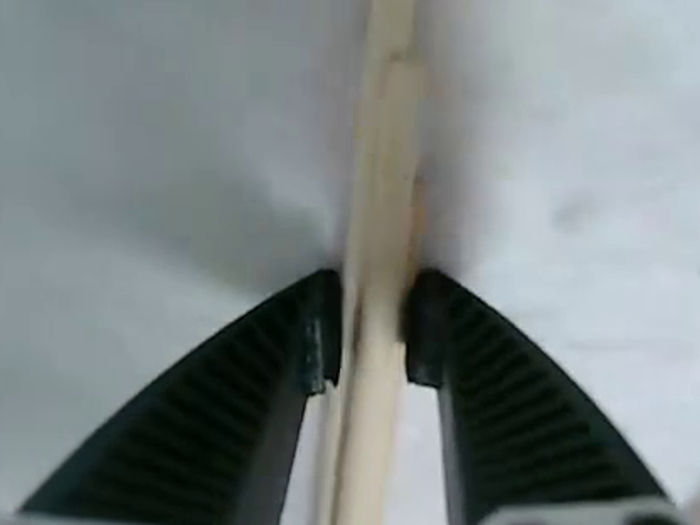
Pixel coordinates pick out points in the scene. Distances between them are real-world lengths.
The spot at pixel column 194, row 391 and the spot at pixel column 503, row 12 are 0.067 metres apart.
The distance between the lens and the spot at pixel column 249, row 276 is 0.127 metres.
Of the spot at pixel column 179, row 207 and the spot at pixel column 554, row 434, nearest the camera position is the spot at pixel column 554, row 434.
Taking depth into account, the spot at pixel column 485, row 207 and the spot at pixel column 179, row 207 are 0.048 metres apart.
Looking through the camera, the spot at pixel column 505, row 347 is about 0.108 metres away.
The spot at pixel column 194, row 391 has a depth from the camera of 0.103 metres.
The segment joining the spot at pixel column 249, row 276 and the spot at pixel column 505, row 347 has a length of 0.044 metres.
